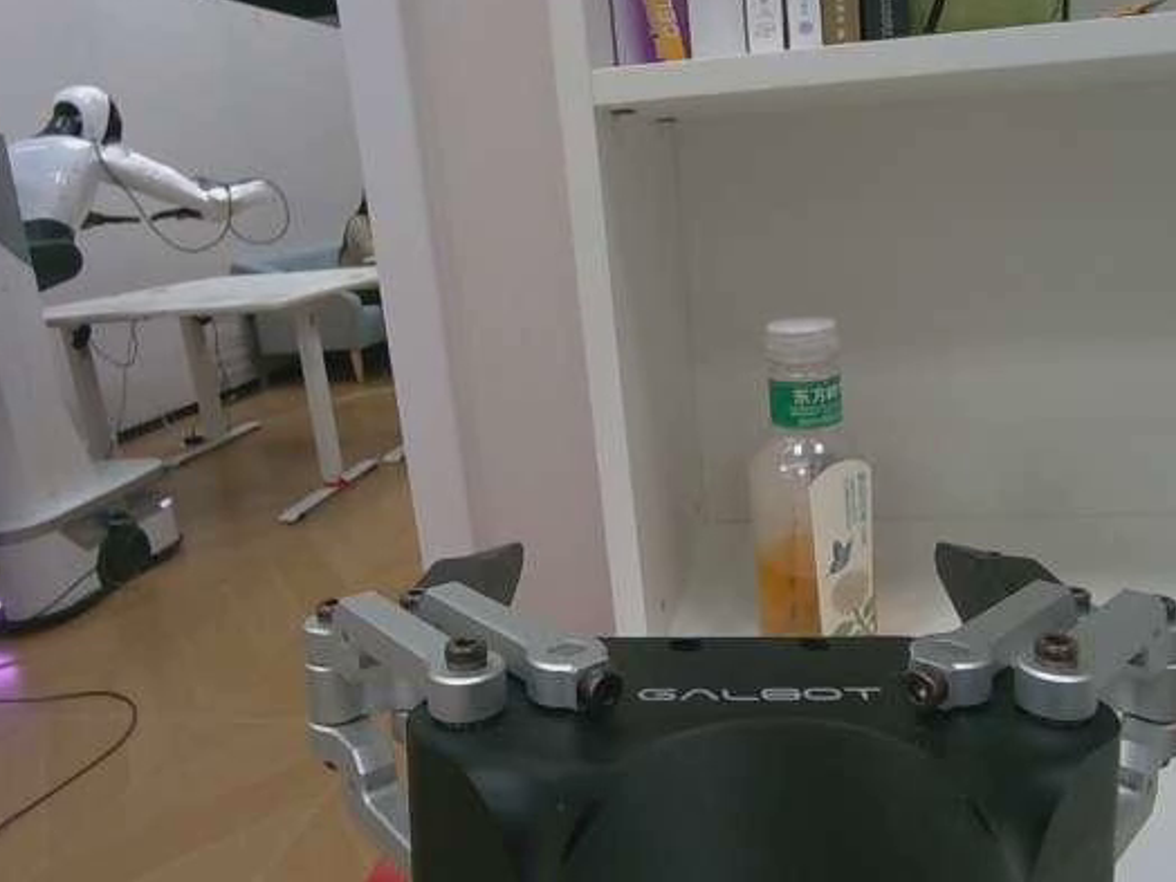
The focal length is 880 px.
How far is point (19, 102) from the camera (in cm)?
364.0
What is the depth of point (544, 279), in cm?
73.2
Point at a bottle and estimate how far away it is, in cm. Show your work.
Pixel: (809, 485)
Opposite edges: (749, 479), (868, 475)
Apparent size = √((868 - 749)² + (479 - 475)²) = 119 px
Physical size ≈ 6.7 cm
Distance from the camera = focal length · physical size / apparent size = 880 · 6.7 / 119 = 49.5 cm
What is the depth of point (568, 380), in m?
0.75
